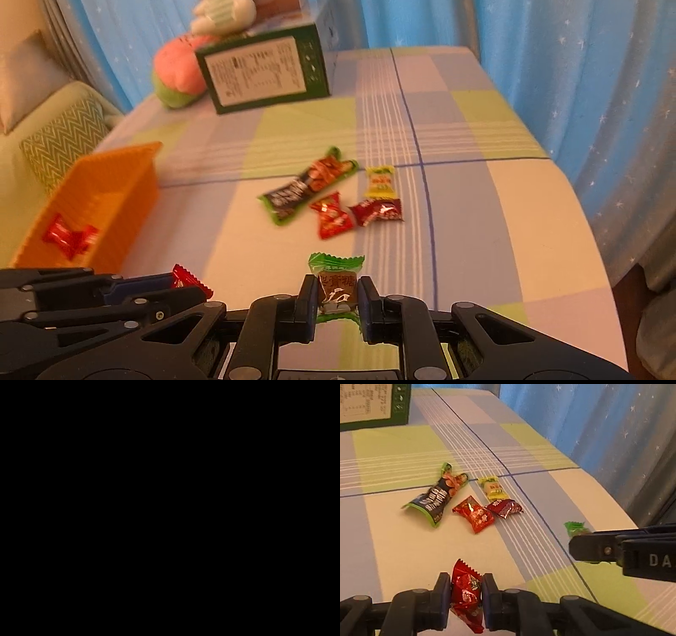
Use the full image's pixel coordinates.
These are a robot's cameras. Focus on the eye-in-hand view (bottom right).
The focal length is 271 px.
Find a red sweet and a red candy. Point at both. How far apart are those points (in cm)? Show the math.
Red sweet: at (475, 514), depth ≈ 31.9 cm
Red candy: at (466, 596), depth ≈ 13.6 cm
Gap across the image ≈ 4.2 cm
Depth gap = 31.9 - 13.6 = 18.3 cm
Distance = √(gap across the image² + depth gap²) = √(4.2² + 18.3²) = 18.8 cm
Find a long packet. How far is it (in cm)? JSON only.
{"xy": [438, 500], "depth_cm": 32.5}
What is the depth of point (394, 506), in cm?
32.3
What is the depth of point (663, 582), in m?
0.30
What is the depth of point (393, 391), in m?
0.42
